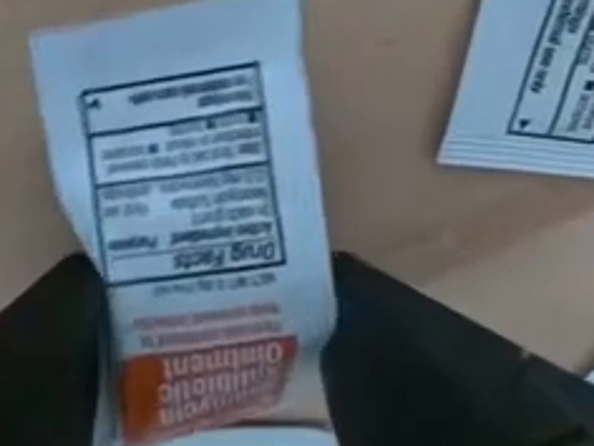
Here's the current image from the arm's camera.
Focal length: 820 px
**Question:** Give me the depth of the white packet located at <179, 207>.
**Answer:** Around 9.5 cm.

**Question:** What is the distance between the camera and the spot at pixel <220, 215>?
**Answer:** Roughly 9.6 cm.

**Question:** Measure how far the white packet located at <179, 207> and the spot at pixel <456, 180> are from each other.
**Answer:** That's roughly 3.8 cm.

